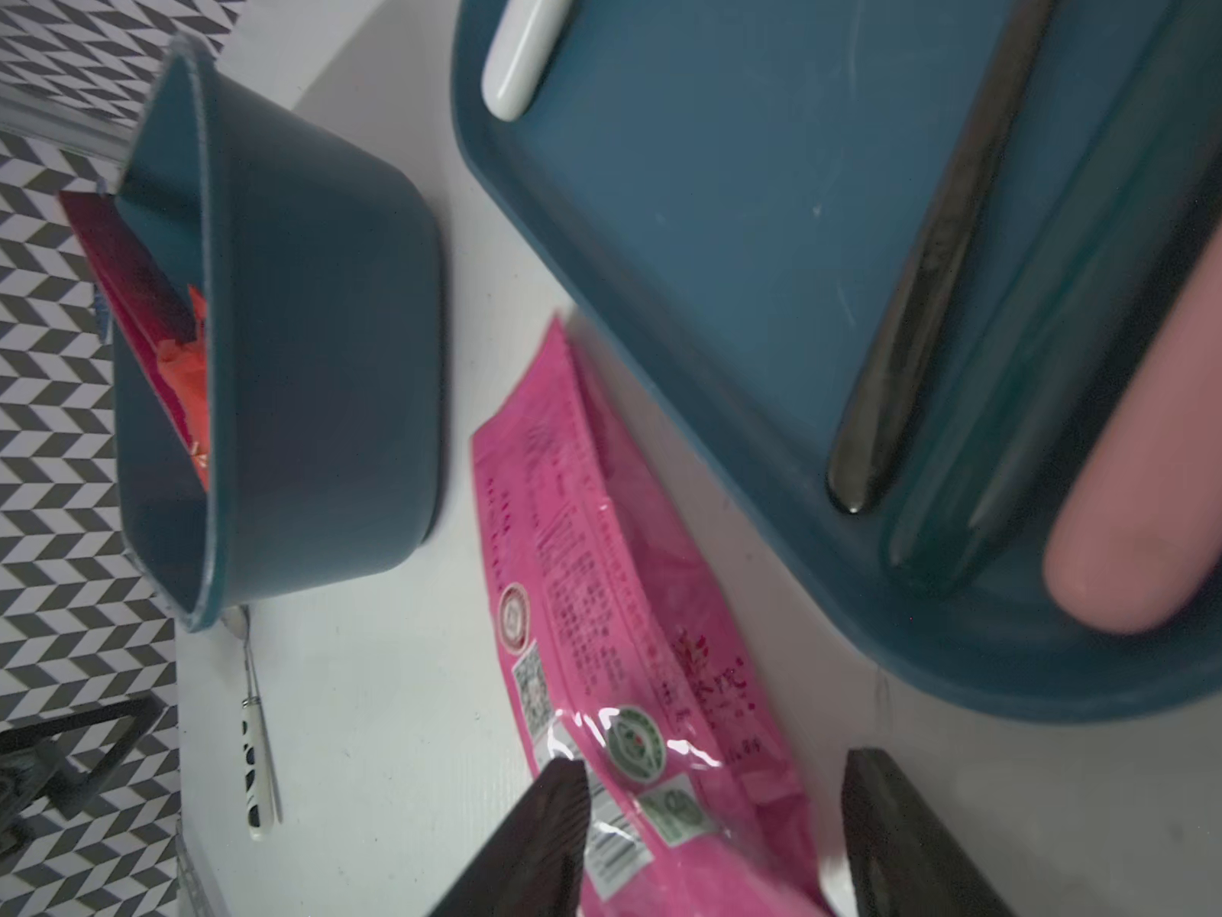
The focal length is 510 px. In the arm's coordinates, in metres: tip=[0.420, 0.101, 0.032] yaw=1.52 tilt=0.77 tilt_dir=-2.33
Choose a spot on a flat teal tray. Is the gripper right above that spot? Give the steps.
Flat teal tray: at (706, 199)
Going straight down, the gripper lands at: (686, 765)
Error right in the image ≈ -0.007 m, ignoring height (the point only appears right of the landing spot because of the viewpoint)
Error up in the image ≈ 0.107 m
Image right, in the arm's axes = (cos(yaw), sin(yaw)) = (cos(1.52), sin(1.52)) = (0.051, 0.999)
Image up, in the arm's axes = (-sin(yaw), cos(yaw)) = (-0.999, 0.051)
Move = error right × image right + error up × image up = -0.007 × (0.051, 0.999) + 0.107 × (-0.999, 0.051) = (-0.107, -0.002) m
New position = tip + move = (0.420, 0.101) + (-0.107, -0.002) = (0.313, 0.099) m
Distance to move = √((-0.107)² + (-0.002)²) = 0.107 m
Lined up (within 0.02 m)? 0.107 ≥ 0.02, so no
